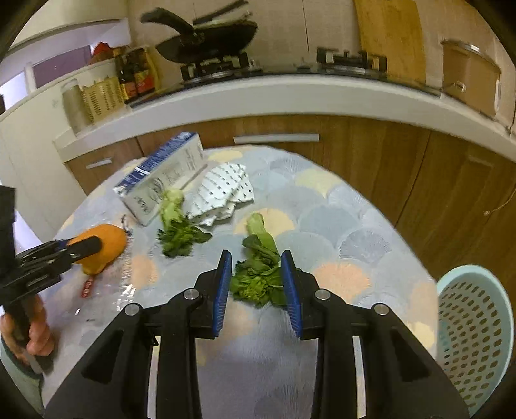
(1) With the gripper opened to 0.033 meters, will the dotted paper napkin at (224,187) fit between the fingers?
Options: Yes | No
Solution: No
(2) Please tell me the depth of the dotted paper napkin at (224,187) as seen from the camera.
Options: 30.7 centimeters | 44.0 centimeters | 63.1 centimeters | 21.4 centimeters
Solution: 21.4 centimeters
